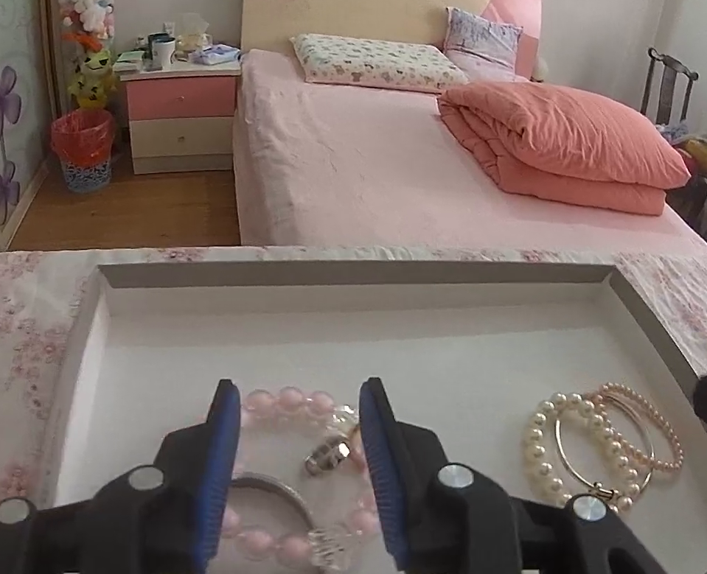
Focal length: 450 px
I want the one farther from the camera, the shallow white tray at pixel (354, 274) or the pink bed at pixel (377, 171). pink bed
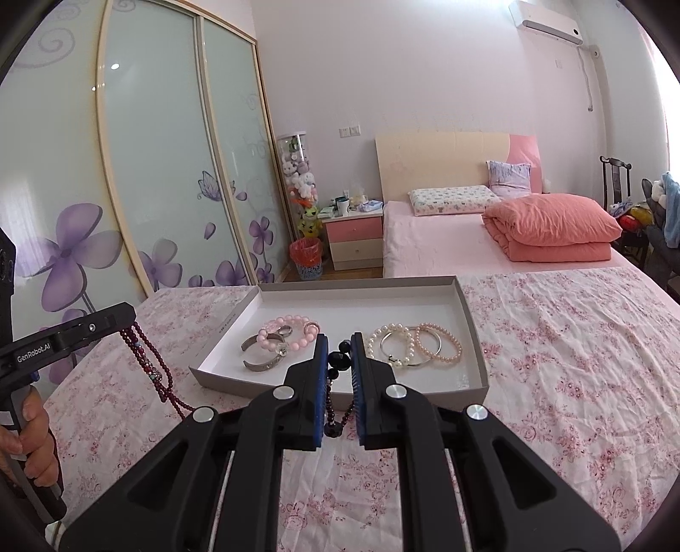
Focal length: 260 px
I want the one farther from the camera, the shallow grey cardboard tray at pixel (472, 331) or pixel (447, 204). pixel (447, 204)
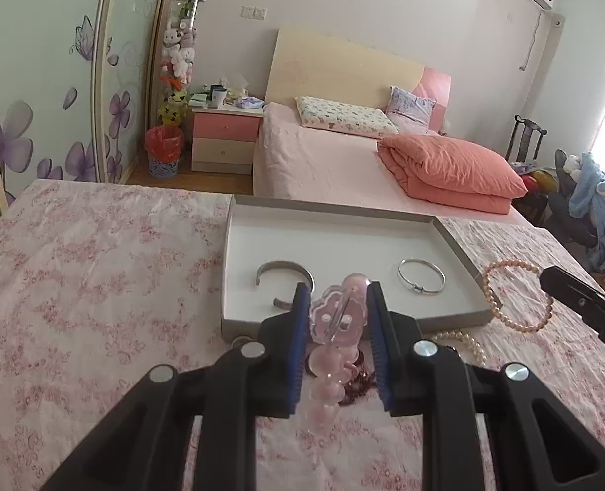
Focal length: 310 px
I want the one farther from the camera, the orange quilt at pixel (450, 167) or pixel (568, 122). pixel (568, 122)
